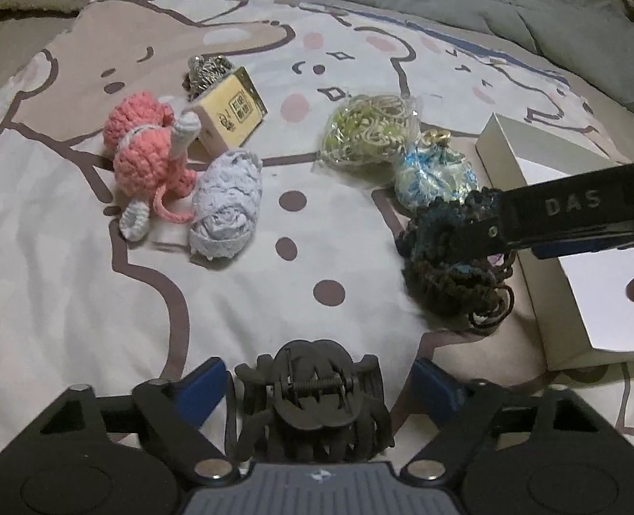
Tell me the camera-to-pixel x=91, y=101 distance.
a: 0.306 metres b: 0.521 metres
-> a
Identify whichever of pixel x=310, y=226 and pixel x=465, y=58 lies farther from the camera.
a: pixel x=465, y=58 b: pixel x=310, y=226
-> a
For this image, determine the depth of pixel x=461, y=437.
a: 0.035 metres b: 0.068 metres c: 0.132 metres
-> b
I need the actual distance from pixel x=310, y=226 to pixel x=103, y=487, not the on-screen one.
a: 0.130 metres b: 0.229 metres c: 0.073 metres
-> b
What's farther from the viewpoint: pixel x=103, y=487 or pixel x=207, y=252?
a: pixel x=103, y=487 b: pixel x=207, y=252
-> b
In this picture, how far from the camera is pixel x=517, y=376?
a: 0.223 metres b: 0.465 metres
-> a
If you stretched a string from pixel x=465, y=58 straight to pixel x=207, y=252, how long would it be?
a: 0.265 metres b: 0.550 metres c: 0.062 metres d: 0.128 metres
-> b
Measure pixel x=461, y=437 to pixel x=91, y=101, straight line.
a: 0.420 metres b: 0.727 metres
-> a
